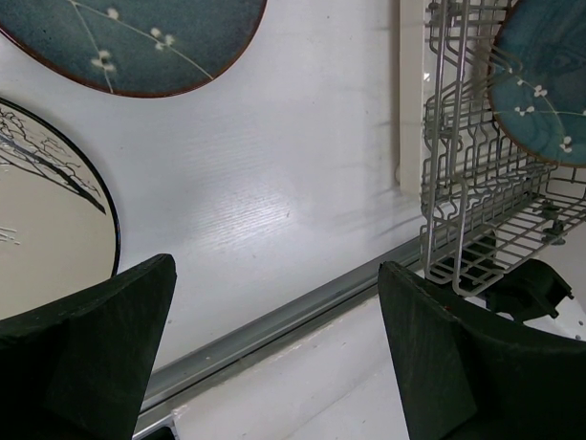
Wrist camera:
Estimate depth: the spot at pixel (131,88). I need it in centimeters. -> Approximately 26.7cm.
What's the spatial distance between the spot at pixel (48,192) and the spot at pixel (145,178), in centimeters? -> About 7.1cm.
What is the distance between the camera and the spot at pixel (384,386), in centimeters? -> Approximately 61.8cm.
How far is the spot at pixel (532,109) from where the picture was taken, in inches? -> Approximately 17.4in.
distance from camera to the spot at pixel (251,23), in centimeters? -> That's 30.3cm.
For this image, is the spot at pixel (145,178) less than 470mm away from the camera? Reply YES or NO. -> YES
